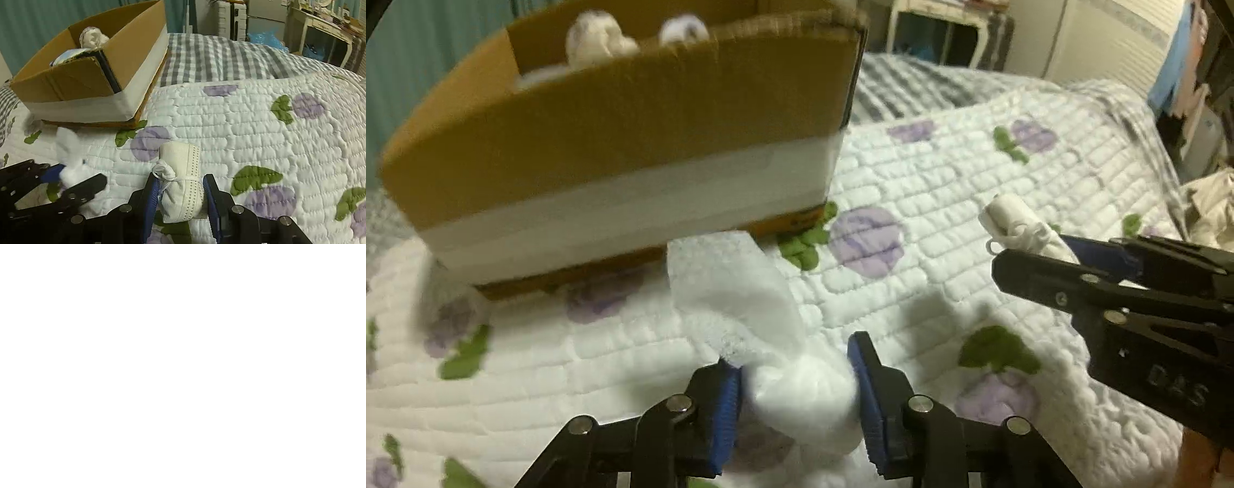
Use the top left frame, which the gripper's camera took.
Question: Would a 0.07 m slot accommodate the rolled white face mask at (181,183) widthwise? Write 1 for yes and 0 for no.
Answer: 1

Question: What is the depth value of the box at (96,74)? In meters, please.
Answer: Approx. 0.119 m

Question: Find which of the rolled white face mask at (181,183) and the small fridge at (267,12) lies farther from the camera.
Answer: The small fridge

